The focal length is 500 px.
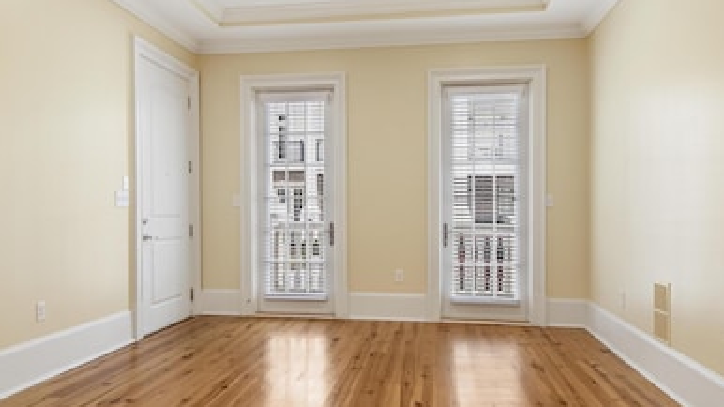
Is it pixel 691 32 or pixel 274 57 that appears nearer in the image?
pixel 691 32

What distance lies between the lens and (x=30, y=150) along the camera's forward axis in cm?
311

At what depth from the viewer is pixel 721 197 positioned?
2.47 meters

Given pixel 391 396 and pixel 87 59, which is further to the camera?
pixel 87 59

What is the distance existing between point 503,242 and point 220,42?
11.4 ft

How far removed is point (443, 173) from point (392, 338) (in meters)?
1.72

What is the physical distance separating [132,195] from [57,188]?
83cm

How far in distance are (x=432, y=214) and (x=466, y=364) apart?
5.64ft

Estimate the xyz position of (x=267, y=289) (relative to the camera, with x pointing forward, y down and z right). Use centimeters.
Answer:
(526, 91, -100)

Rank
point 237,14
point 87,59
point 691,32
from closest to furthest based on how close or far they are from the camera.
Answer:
point 691,32
point 87,59
point 237,14

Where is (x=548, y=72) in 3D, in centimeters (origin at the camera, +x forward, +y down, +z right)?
(481, -124, 177)

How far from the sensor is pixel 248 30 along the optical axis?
4824 mm

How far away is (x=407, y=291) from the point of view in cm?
495

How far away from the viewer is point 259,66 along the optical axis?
5.19m

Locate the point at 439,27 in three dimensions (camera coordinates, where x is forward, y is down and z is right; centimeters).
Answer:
(475, -164, 72)

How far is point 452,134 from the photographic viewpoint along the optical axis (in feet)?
16.5

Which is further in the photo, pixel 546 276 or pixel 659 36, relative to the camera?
pixel 546 276

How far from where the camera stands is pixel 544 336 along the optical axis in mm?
4347

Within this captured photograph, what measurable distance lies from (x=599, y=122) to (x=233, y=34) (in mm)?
3490

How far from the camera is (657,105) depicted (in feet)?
10.5

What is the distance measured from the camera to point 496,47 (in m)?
4.87

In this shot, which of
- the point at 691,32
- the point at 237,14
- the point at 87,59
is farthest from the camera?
the point at 237,14

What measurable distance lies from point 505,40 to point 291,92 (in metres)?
2.18
